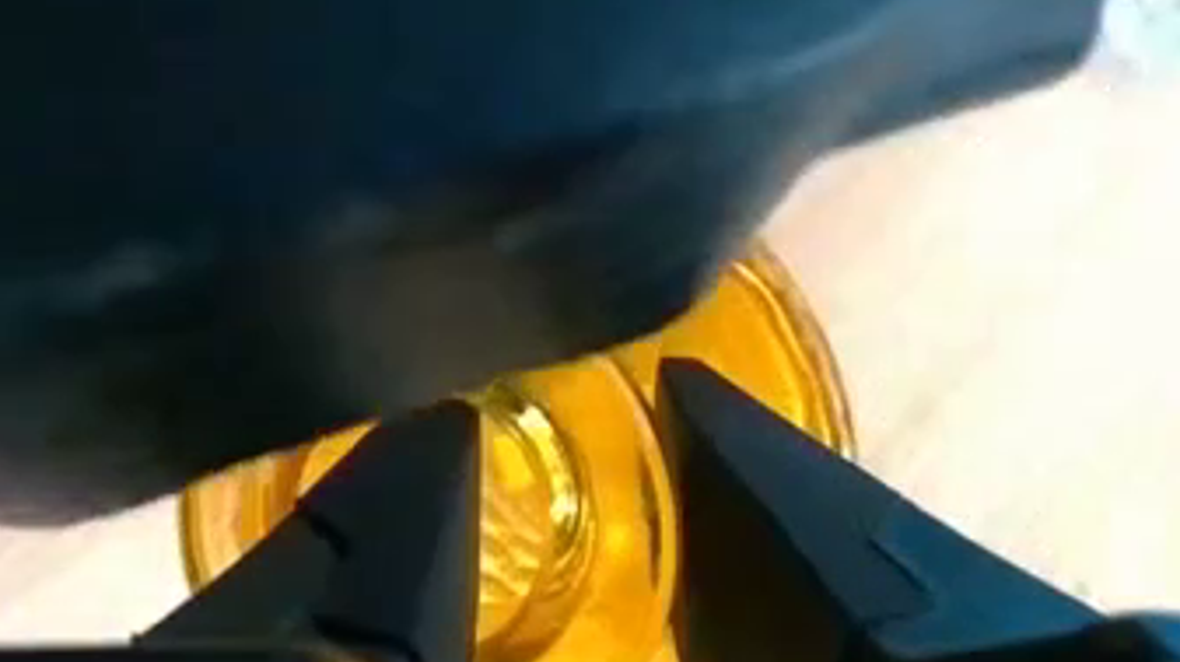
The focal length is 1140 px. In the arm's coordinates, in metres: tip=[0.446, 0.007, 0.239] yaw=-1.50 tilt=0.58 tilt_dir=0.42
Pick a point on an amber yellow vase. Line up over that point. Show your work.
Amber yellow vase: at (590, 495)
Where the gripper would land: (572, 411)
Error right in the picture ≈ 0.001 m
Error up in the picture ≈ -0.007 m
Picture right, in the arm's axes = (cos(yaw), sin(yaw)) = (cos(-1.50), sin(-1.50)) = (0.071, -0.997)
Picture up, in the arm's axes = (-sin(yaw), cos(yaw)) = (0.997, 0.071)
Move = error right × picture right + error up × picture up = 0.001 × (0.071, -0.997) + (-0.007) × (0.997, 0.071) = (-0.007, -0.001) m
Target = tip + move = (0.446, 0.007) + (-0.007, -0.001) = (0.439, 0.006) m
Length of the move = √((-0.007)² + (-0.001)²) = 0.007 m
Already lined up (within 0.02 m)? 0.007 < 0.02, so yes
